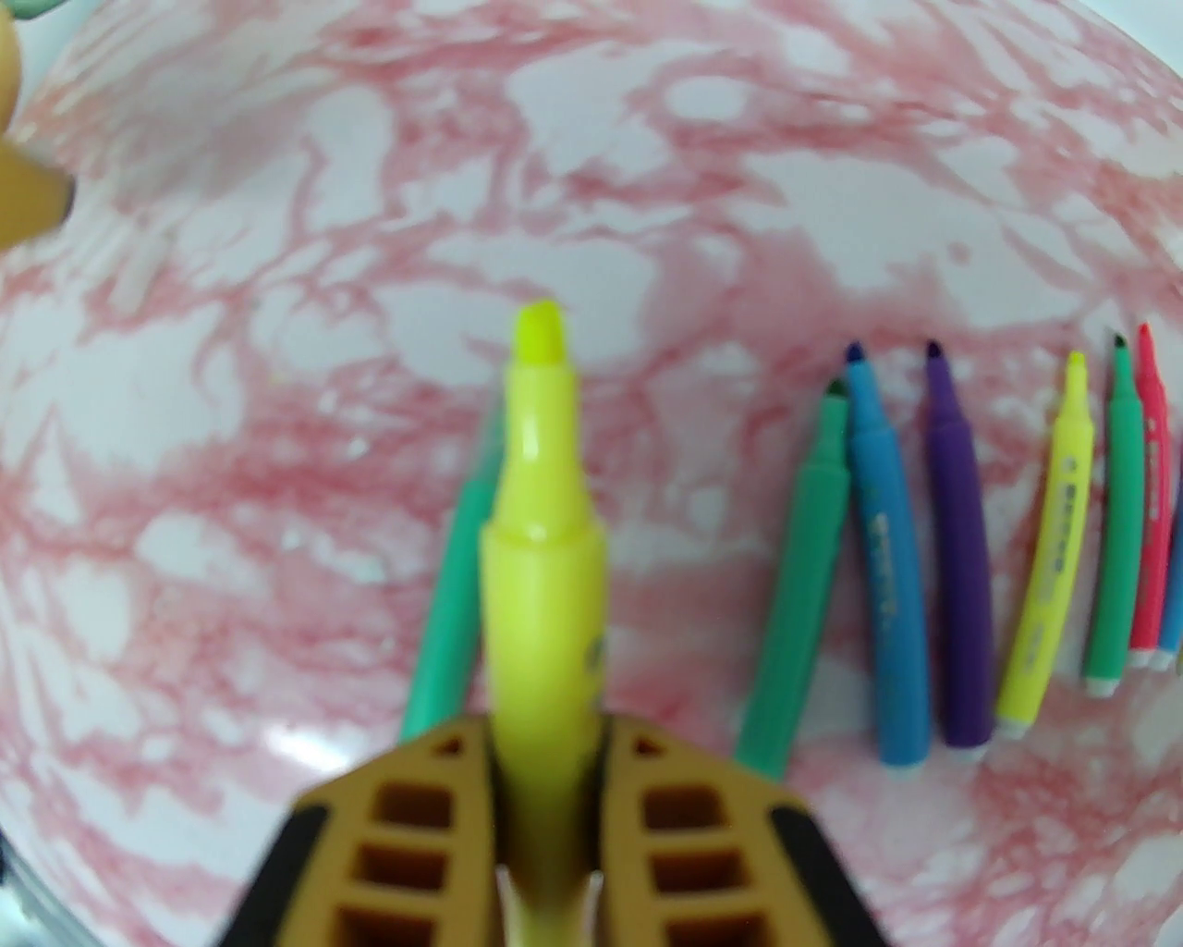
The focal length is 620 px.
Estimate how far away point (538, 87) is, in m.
0.20
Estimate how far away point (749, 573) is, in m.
0.16
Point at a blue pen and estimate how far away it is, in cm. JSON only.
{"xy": [881, 485], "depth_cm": 14.3}
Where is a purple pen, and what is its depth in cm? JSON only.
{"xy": [963, 554], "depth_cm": 13.5}
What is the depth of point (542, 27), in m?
0.21
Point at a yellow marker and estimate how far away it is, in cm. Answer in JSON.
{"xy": [543, 550], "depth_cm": 6.6}
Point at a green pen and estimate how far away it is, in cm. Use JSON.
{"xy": [823, 481], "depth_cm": 14.6}
